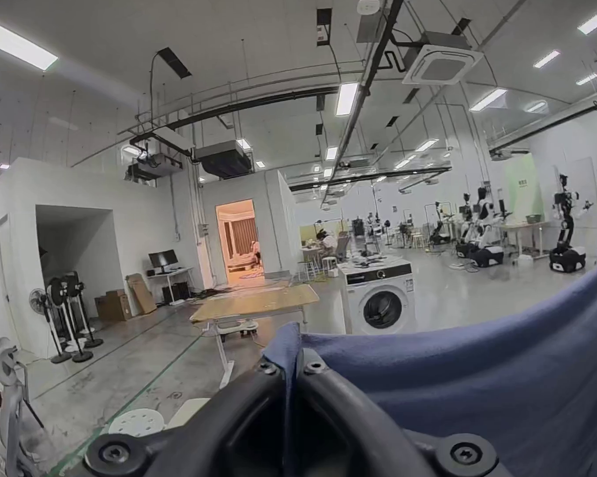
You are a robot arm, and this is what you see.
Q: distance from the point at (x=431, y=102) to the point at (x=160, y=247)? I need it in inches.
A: 326.4 in
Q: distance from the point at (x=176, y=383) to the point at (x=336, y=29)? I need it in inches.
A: 256.2 in
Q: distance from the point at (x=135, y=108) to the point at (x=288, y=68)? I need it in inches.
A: 165.4 in
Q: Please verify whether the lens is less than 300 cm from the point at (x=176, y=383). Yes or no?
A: yes
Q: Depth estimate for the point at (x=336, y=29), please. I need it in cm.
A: 405.2 cm
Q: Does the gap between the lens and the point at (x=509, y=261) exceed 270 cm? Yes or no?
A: yes
